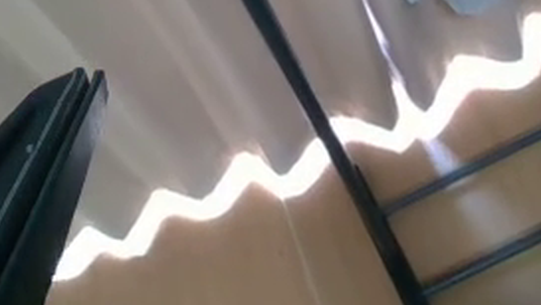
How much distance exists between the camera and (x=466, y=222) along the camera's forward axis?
108.8cm

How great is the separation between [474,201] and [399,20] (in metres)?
0.340

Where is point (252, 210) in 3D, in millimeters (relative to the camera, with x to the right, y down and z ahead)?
(-39, 111, 1255)

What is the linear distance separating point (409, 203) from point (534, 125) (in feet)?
0.844

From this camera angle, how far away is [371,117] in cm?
119.2

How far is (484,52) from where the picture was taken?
1.137 m

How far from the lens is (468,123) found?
1166mm

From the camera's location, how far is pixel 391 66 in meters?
1.080

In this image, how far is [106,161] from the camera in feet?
3.673

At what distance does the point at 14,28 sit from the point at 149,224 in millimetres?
542

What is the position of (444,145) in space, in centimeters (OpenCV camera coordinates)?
(31.1, -1.4, 116.5)

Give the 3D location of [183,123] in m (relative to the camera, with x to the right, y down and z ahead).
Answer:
(-0.151, -0.050, 1.092)

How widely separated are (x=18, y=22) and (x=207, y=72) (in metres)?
0.276

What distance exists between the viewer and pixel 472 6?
942 mm

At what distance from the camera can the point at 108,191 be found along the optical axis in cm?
116.4

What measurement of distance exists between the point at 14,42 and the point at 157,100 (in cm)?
23.5

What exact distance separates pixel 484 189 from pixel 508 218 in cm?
6.5

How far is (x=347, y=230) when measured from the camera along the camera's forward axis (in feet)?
3.817
